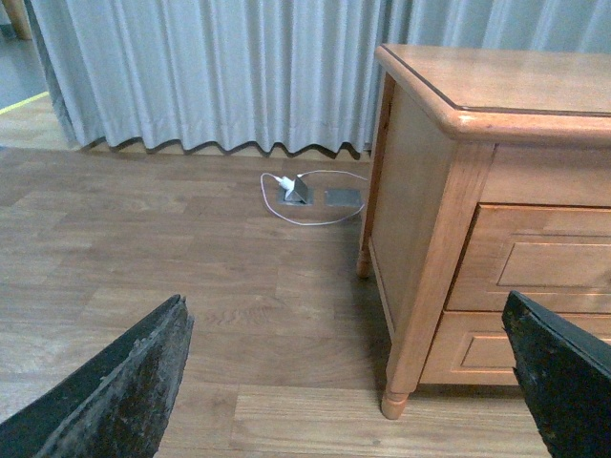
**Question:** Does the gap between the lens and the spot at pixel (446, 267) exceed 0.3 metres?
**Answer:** yes

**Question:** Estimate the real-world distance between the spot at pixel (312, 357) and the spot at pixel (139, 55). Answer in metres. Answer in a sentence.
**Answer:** The real-world distance between the spot at pixel (312, 357) and the spot at pixel (139, 55) is approximately 1.191 metres.

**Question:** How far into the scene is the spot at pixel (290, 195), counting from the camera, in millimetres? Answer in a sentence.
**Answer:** The range from the camera to the spot at pixel (290, 195) is 1245 millimetres.

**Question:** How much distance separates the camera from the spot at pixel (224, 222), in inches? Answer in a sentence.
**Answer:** The distance between the lens and the spot at pixel (224, 222) is 43.9 inches.

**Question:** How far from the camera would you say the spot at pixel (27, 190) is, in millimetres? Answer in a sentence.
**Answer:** The spot at pixel (27, 190) is at a depth of 1216 millimetres.

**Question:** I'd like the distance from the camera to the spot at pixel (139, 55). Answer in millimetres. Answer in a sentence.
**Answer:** The spot at pixel (139, 55) lies at roughly 1313 millimetres from the camera.

